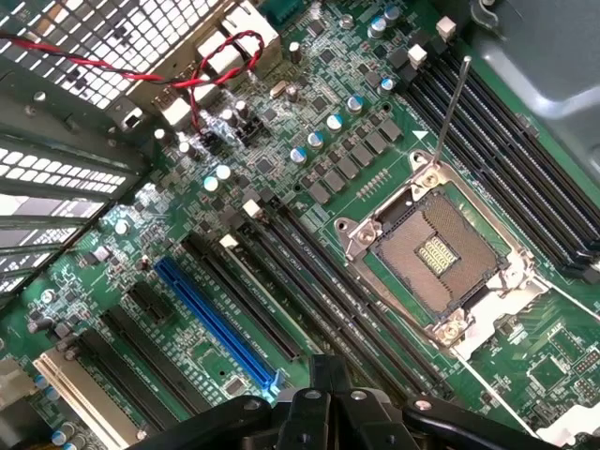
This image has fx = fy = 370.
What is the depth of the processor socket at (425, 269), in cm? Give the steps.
Actual size ~ 7.8 cm
Edges: (386, 305), (491, 210)
Size in the image = sqrt((491 - 386)**2 + (305 - 210)**2) = 142 px
Distance = focal length * actual size / size in the image = 370 * 7.8 / 142 = 20.3 cm
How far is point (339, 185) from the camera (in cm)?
19.8
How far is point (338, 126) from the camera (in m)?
0.196
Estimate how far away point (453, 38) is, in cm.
18.8
